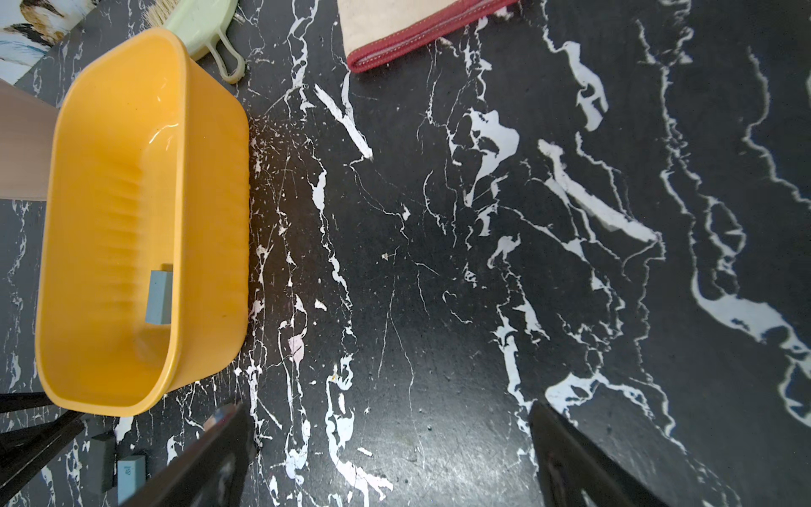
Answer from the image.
The blue-grey eraser located at [159, 301] closer than 33 centimeters to the fingertips?
A. No
B. Yes
Answer: B
